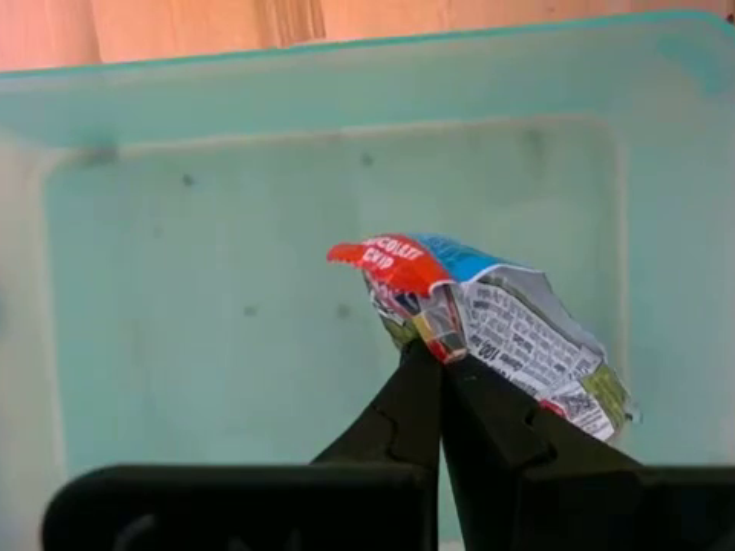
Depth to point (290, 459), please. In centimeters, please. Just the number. 20.5
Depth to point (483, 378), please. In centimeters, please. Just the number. 8.5
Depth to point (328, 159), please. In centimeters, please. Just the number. 19.3
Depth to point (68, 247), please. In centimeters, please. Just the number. 21.1
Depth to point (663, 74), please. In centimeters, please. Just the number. 17.2
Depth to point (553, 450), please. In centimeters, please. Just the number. 6.0
